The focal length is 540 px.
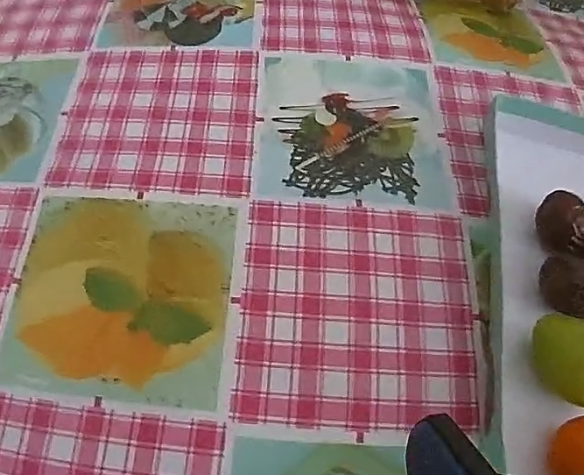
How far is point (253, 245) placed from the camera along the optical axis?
0.288 m

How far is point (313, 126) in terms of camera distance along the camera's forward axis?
0.338m

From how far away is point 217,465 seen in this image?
224mm

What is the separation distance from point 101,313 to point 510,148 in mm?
276

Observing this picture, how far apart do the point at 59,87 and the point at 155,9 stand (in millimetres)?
104

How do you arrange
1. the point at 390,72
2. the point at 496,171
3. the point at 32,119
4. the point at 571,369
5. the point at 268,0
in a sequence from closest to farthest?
the point at 571,369 < the point at 496,171 < the point at 32,119 < the point at 390,72 < the point at 268,0

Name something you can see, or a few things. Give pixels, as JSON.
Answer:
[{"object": "tray", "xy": [503, 323]}]

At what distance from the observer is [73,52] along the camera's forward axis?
361 millimetres

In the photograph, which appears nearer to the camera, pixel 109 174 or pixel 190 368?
pixel 190 368

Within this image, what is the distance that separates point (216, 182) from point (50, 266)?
4.18 inches

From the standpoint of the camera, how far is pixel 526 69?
380 millimetres

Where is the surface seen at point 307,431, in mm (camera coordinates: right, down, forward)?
(10, 89, 238)

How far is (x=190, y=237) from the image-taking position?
11.29 inches

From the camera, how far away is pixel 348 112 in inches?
13.65

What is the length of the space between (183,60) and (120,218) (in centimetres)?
13.6

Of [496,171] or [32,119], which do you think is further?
[32,119]

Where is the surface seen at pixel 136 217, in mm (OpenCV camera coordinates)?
(-86, -11, 290)

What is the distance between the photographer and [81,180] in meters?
0.301
